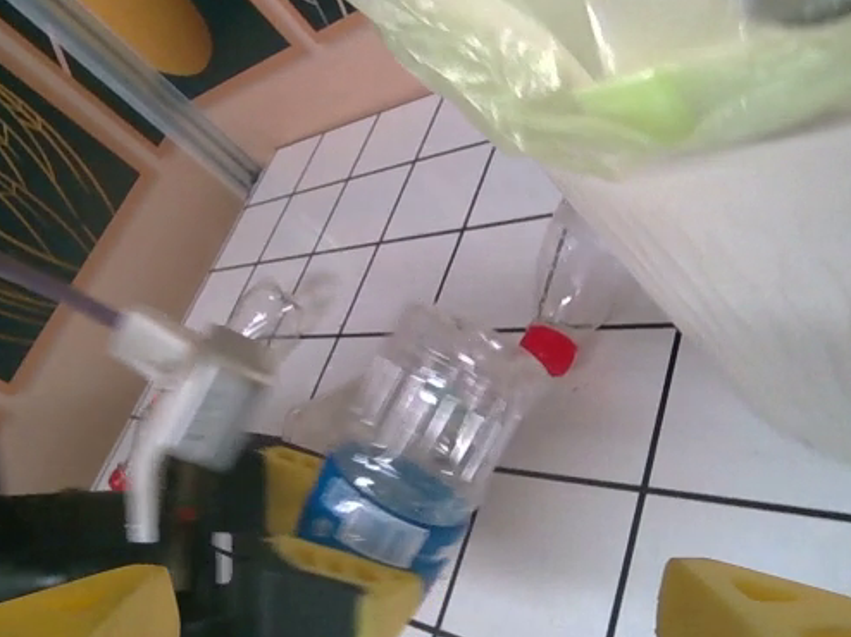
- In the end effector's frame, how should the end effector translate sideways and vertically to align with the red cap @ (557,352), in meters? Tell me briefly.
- You'd move 0.085m to the right and 0.102m down.
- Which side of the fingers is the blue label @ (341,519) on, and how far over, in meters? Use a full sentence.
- The side-to-side move that centers the gripper on the blue label @ (341,519) is 0.025m to the left.
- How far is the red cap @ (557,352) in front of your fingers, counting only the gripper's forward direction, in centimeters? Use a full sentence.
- The approach-axis offset between the TCP and the red cap @ (557,352) is 27.5cm.
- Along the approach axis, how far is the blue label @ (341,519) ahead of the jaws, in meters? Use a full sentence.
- Along where the gripper points, the separation between its tips and the blue label @ (341,519) is 0.133m.
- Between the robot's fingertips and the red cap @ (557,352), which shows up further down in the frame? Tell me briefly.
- The robot's fingertips are further down in the frame.
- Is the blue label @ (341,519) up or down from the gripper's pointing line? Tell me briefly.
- Move the gripper down.
